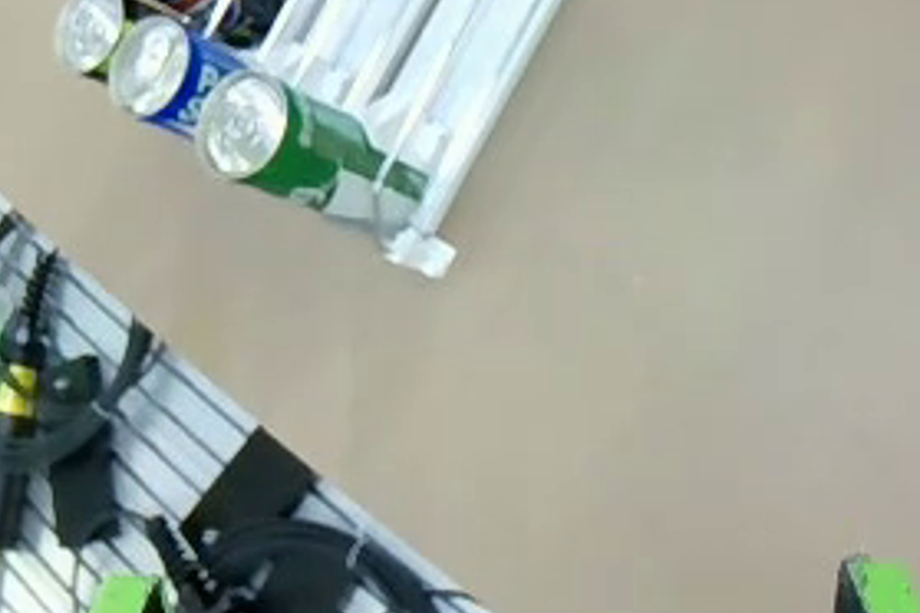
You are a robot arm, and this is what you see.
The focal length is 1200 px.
<question>Before the grasp: does the green can near <275, 140> fit within a 3 inches grip aperture?</question>
<answer>yes</answer>
<question>Find the depth of the green can near <275, 140>. [inches] Just the number.</question>
<answer>20.5</answer>
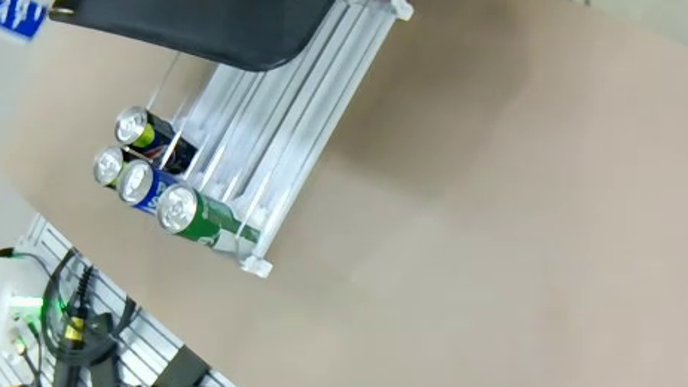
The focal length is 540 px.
<question>Find the depth of the green can near <190, 215>. [inches] Just the number.</question>
<answer>20.6</answer>
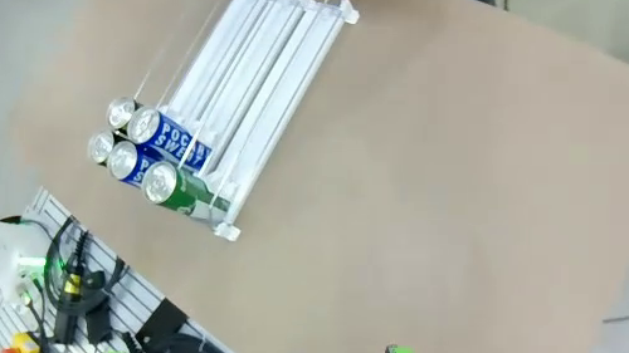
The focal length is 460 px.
<question>Find the depth of the green can near <170, 186>. [inches] Just the number.</question>
<answer>20.6</answer>
